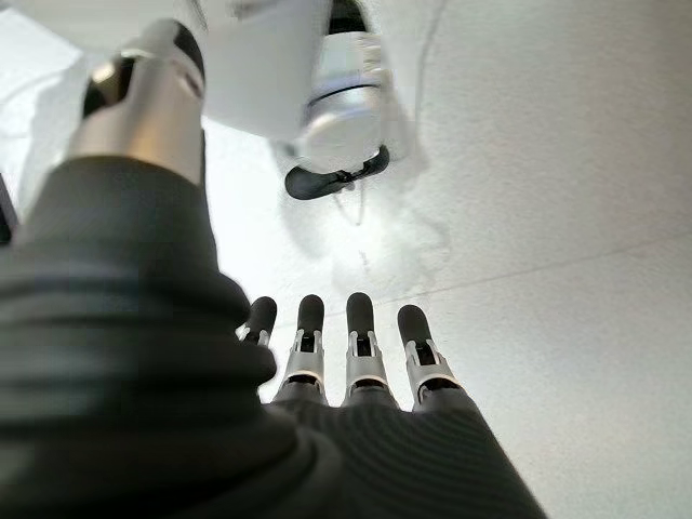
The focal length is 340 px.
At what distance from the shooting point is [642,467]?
2.108ft

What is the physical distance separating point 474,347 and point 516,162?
0.343 m

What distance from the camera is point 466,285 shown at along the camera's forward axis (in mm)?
634

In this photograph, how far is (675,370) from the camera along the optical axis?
63.9 cm

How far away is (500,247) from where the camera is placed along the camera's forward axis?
2.053ft

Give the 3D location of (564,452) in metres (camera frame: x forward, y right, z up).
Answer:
(0.640, 0.442, -0.387)

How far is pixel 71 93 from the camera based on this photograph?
0.622 meters

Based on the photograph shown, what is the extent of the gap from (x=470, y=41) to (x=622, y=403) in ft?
2.315

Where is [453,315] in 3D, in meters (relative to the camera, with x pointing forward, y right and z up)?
(0.636, 0.243, -0.138)

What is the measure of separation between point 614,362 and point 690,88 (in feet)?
1.632

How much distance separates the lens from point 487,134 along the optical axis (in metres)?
0.613

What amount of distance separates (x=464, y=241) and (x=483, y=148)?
0.553ft

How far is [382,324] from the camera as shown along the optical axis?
0.637 meters

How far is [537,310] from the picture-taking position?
636 millimetres

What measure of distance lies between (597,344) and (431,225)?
0.369 m

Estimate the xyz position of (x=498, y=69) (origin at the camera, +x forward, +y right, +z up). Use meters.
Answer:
(0.603, 0.305, 0.295)

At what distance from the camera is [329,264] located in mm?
645

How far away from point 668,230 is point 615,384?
289 mm
